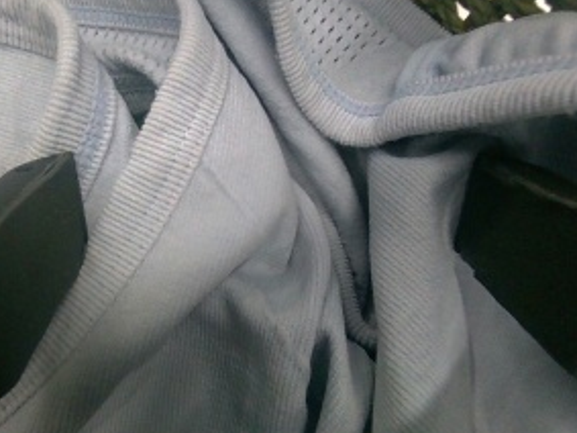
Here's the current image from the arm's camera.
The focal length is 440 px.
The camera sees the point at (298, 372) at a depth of 3.7 inches.
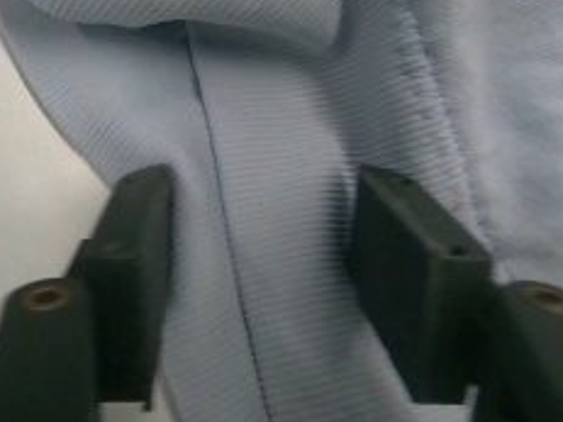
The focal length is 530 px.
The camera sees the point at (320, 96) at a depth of 4.3 inches.
